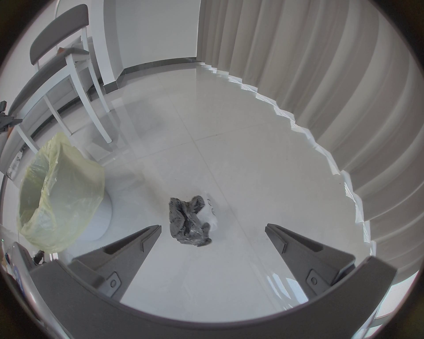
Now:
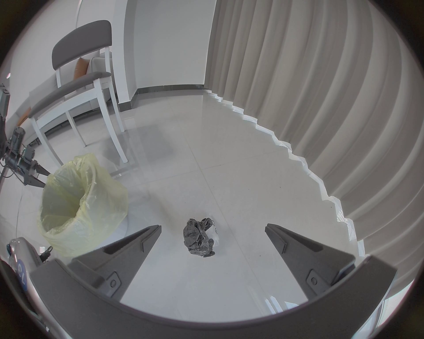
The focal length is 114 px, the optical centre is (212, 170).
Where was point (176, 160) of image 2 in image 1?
[165, 133]
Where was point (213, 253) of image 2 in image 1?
[210, 240]
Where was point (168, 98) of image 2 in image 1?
[157, 73]
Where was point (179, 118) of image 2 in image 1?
[169, 91]
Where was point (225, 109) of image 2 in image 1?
[221, 80]
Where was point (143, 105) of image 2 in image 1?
[131, 83]
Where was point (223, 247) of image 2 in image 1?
[223, 230]
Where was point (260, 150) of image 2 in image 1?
[261, 119]
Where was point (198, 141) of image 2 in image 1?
[191, 111]
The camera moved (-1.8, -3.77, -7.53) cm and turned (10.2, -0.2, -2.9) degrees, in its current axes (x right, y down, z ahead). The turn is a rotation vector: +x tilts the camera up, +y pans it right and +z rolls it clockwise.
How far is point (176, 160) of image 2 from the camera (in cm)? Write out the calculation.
Same point in image 1: (165, 133)
Lens distortion: small
Without the rotation = (165, 133) rotated by (-10.2, 0.2, 2.9) degrees = (169, 152)
Parallax in y = 152 - 160 = -8 px, too small to triangulate
Depth ≈ 59.2 cm
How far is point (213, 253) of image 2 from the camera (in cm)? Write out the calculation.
Same point in image 1: (210, 240)
Lens distortion: too large to triangulate
Depth ≈ 28.1 cm
